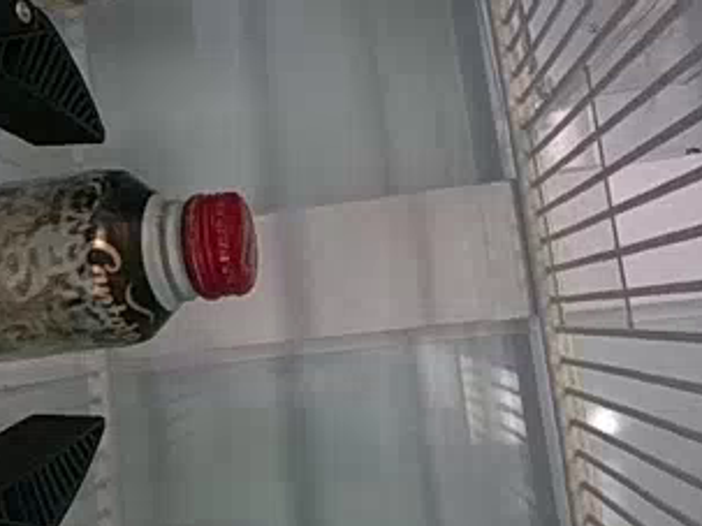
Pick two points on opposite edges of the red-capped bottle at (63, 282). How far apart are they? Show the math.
Actual size: about 6.0 cm
Edge pixels: (50, 178), (72, 350)
Apparent size = sqrt((72 - 50)^2 + (350 - 178)^2) = 173 px
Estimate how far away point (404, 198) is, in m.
0.310
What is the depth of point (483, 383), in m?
0.307
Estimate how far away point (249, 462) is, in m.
0.327
